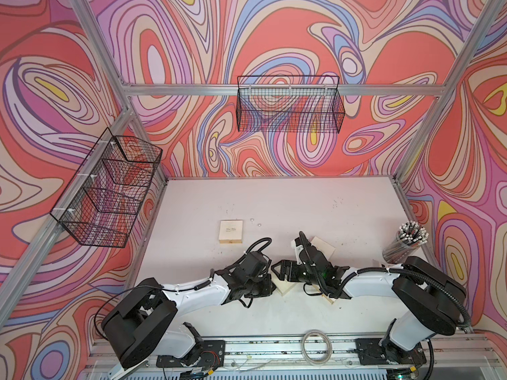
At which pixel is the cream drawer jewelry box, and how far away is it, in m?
(230, 231), 0.988 m
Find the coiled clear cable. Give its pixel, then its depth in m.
(325, 335), 0.762 m
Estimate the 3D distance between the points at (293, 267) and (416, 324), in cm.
35.7
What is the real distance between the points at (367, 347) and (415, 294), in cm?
39.4
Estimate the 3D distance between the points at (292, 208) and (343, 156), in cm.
35.9
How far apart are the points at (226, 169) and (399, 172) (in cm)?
85.7
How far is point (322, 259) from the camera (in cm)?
69.4
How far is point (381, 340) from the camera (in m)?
0.760
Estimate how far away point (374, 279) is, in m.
0.552
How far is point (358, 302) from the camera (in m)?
0.843
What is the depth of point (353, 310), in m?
0.829
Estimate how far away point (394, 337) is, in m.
0.626
